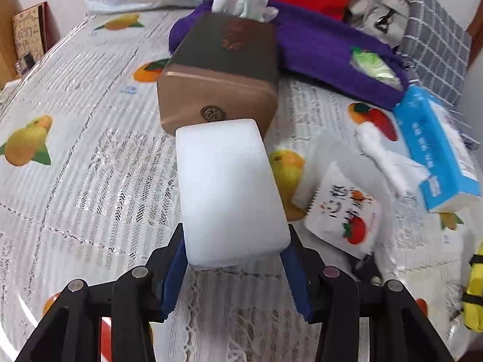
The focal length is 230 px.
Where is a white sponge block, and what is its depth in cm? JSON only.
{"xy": [233, 215], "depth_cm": 10.1}
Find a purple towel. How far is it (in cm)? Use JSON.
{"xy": [316, 44], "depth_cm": 30.7}
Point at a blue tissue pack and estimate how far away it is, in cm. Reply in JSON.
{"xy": [422, 127], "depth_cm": 20.0}
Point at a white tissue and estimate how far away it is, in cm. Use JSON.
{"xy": [402, 171], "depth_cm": 17.2}
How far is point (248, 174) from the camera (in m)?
0.112
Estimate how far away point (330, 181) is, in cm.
17.0
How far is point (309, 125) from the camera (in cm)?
21.0
